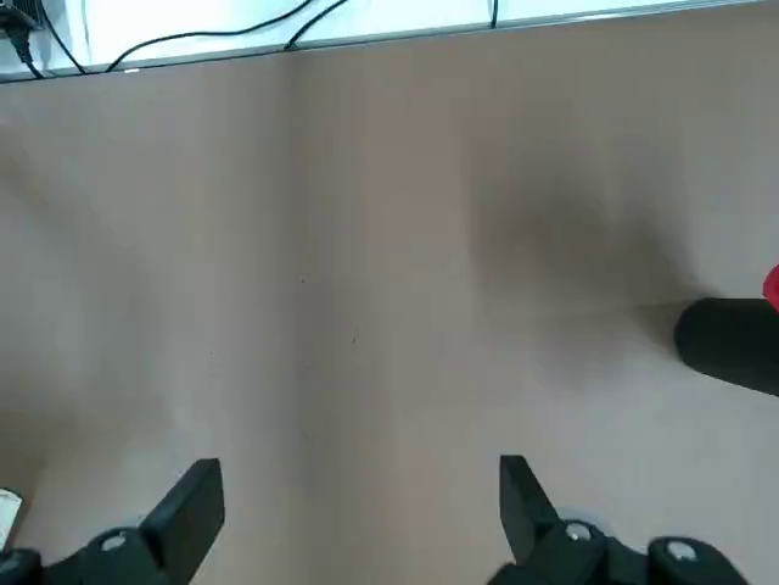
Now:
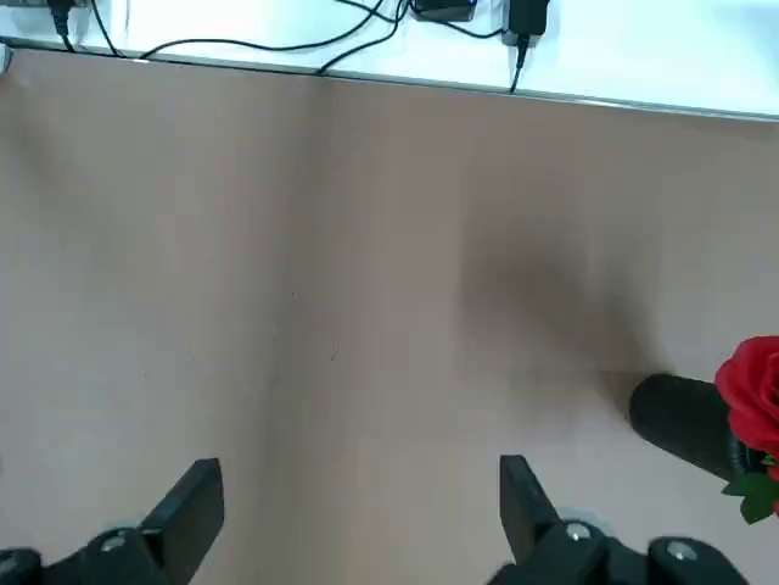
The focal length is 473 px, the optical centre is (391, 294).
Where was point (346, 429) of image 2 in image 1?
[379, 410]
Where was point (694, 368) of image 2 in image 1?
[741, 287]
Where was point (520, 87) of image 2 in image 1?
[501, 18]
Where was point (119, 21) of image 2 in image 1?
[79, 37]
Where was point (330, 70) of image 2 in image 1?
[298, 42]
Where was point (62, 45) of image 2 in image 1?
[30, 73]
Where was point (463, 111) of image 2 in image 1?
[444, 57]
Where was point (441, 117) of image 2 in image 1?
[421, 69]
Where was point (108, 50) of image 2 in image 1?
[75, 69]
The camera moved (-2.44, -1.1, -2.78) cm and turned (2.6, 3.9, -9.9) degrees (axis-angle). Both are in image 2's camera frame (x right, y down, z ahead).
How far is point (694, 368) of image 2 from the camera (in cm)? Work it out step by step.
Same point in image 1: (741, 287)
Lens distortion: small
Without the rotation = (741, 287) rotated by (-2.6, -3.9, 9.9) degrees = (689, 363)
Shift in x = 689 - 694 = -5 px, too small to triangulate
Depth by eye ≈ 63.7 cm
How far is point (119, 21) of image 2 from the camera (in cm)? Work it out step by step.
Same point in image 1: (79, 37)
Lens distortion: small
Without the rotation = (79, 37) rotated by (-2.6, -3.9, 9.9) degrees = (89, 0)
Shift in x = 89 - 119 = -30 px
Pixels from centre = 89 - 391 = -302 px
Depth = (focal length * move right - pixels from centre * move ahead) / shift = (473 * (-2.44) - (-302) * (-2.78)) / (-30) = (-1154.12 - 839.56) / (-30) = -1993.68 / (-30) = 66.5 cm
